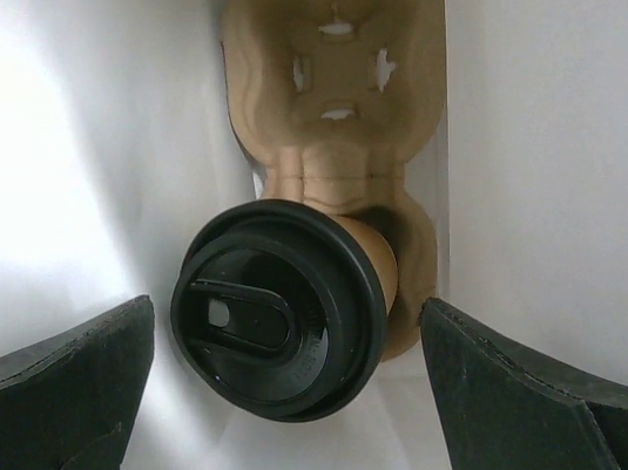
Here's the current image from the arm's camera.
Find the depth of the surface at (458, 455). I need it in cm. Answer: 11.3 centimeters
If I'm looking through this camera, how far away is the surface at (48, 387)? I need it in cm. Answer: 8.6 centimeters
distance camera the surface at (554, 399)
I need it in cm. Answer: 7.2 centimeters
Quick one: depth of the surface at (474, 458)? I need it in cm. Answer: 10.2 centimeters
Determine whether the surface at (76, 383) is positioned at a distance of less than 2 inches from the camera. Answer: No
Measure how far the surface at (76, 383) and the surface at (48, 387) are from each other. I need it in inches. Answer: 0.4 inches
